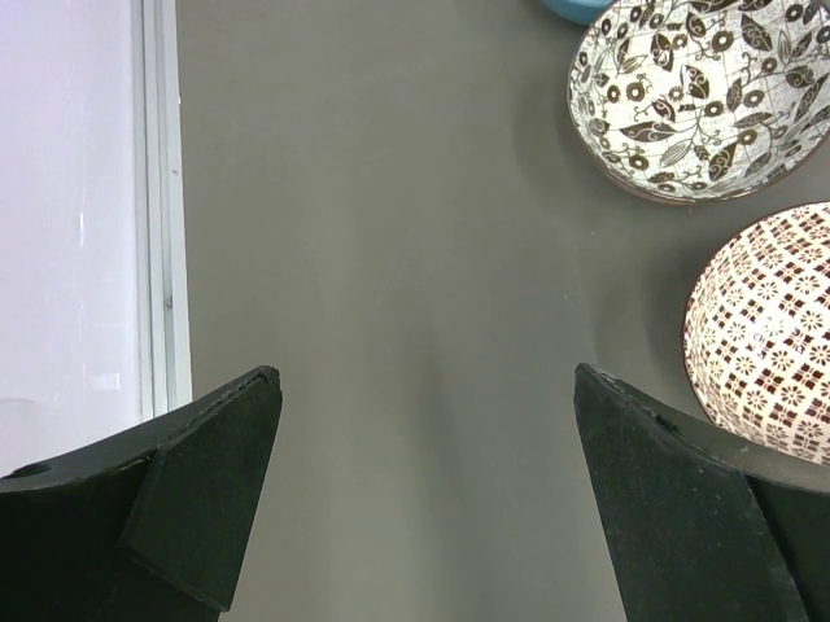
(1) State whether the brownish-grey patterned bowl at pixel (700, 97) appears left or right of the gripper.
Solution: Right.
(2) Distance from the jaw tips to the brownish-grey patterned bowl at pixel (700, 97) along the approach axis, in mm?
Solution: 186 mm.
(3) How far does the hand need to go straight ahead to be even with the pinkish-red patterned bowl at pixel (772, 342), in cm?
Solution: 6.7 cm.
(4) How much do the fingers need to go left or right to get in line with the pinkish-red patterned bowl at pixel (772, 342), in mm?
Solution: Right by 171 mm.
